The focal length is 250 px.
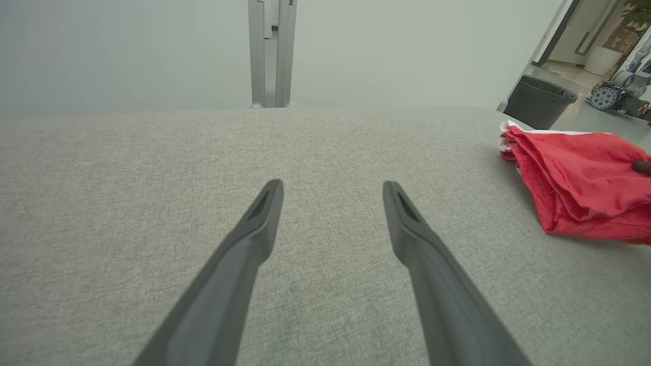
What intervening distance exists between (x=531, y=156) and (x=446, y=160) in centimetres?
8.6

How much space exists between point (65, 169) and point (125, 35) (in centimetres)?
40.3

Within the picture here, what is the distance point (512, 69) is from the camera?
92.2 centimetres

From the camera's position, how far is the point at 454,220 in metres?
0.215

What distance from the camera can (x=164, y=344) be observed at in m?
0.049

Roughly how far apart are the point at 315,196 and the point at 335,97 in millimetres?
554

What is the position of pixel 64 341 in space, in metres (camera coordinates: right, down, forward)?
(-0.128, 0.082, 0.111)

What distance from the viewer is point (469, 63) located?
821mm

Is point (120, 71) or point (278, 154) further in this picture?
point (120, 71)

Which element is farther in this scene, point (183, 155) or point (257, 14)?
point (257, 14)

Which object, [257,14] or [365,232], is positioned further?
[257,14]

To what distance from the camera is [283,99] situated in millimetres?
655

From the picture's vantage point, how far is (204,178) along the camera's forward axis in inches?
8.22

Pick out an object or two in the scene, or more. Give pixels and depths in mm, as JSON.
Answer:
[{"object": "dark bin", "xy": [539, 101], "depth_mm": 993}, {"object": "garment", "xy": [580, 173], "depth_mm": 240}]

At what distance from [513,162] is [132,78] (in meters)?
0.697

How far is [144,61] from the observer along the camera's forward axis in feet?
1.606

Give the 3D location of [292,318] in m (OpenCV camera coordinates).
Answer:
(-0.019, 0.081, 0.137)

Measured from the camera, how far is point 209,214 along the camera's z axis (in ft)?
0.591
